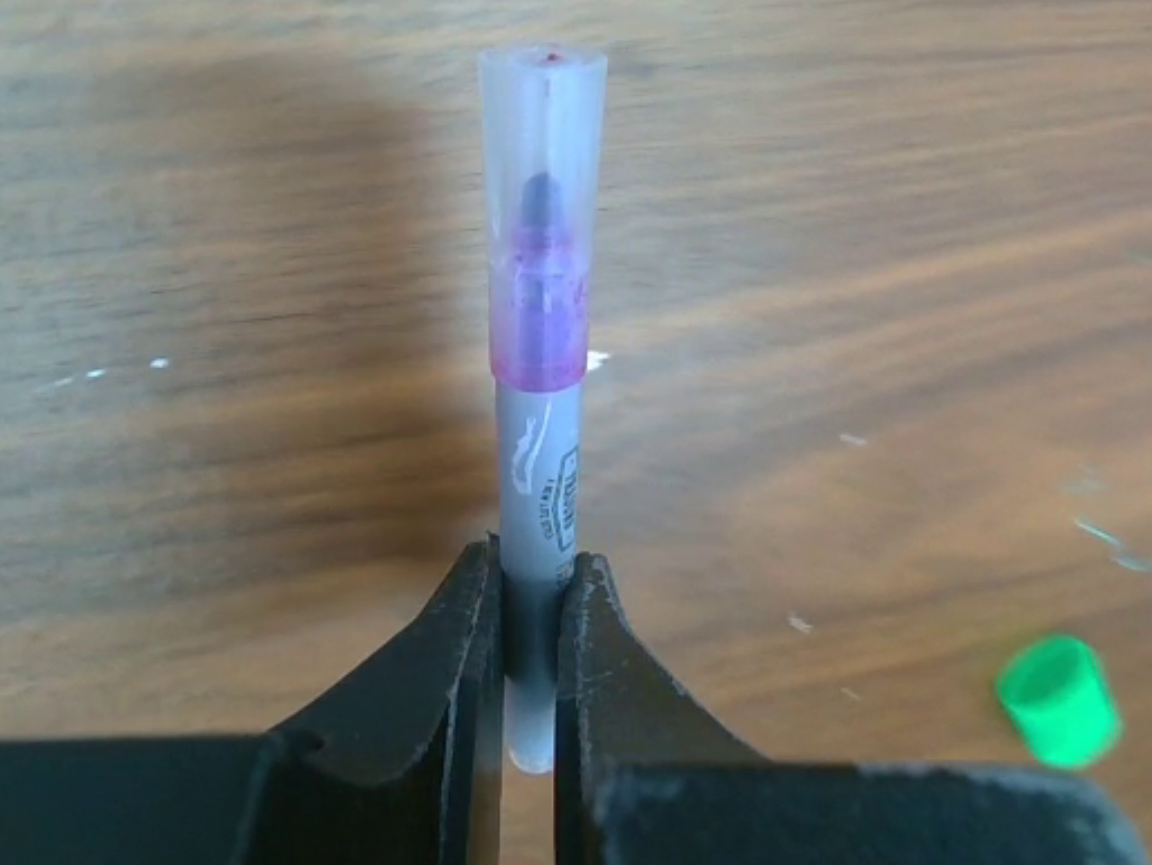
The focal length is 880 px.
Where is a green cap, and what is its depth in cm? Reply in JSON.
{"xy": [1052, 689], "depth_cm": 23.0}
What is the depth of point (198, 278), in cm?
14.1
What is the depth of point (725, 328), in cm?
17.5
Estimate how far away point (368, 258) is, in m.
0.149
